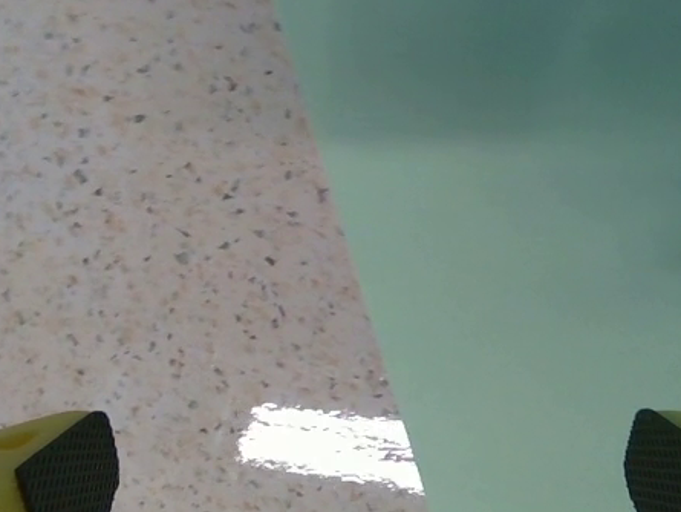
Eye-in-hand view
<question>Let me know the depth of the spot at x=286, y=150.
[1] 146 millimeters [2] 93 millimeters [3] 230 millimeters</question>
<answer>1</answer>
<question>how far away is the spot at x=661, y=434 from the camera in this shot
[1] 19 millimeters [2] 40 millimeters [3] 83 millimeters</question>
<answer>3</answer>
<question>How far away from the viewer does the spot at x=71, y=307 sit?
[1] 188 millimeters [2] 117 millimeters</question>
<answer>1</answer>
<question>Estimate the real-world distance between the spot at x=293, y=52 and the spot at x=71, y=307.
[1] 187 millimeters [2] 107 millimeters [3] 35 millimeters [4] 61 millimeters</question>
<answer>2</answer>
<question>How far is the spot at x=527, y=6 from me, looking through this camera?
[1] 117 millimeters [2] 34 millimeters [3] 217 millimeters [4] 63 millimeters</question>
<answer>1</answer>
